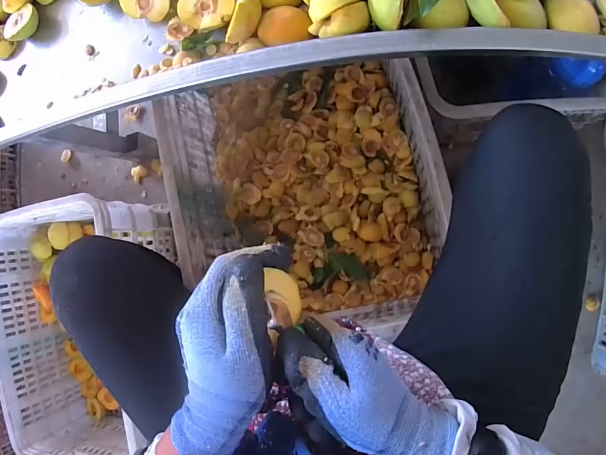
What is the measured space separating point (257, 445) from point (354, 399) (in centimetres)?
11.4

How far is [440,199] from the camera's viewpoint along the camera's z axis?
484mm

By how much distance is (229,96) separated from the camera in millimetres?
728

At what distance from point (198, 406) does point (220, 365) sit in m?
0.045

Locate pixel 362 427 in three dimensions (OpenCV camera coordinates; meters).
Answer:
(0.043, 0.125, 0.244)

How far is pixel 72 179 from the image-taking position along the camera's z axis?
92.7 centimetres

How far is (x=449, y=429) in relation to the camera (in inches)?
10.23

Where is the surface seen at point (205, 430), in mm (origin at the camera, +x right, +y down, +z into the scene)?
(-63, 139, 255)

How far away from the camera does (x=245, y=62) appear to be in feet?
1.183

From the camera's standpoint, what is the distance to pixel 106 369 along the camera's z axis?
398 mm

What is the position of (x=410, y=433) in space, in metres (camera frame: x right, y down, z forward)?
(0.078, 0.134, 0.250)

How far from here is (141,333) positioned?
1.353 ft

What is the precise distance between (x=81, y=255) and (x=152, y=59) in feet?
0.788

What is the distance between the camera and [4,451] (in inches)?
33.10

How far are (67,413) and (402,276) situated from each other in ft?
2.769

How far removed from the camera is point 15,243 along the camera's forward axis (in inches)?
29.79
